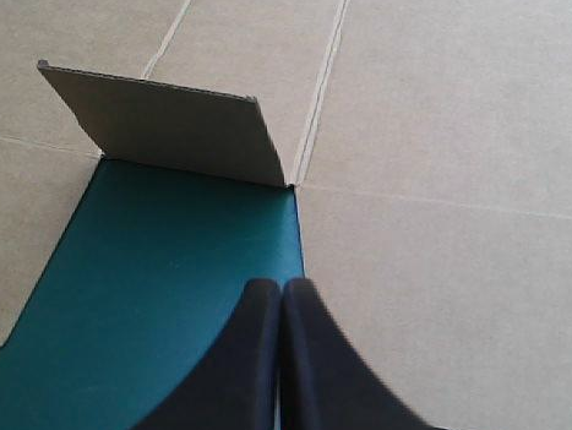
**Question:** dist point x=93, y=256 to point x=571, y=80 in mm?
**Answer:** about 275 mm

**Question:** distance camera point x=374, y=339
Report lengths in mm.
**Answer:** about 265 mm

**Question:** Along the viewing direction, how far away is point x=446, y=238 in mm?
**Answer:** about 290 mm

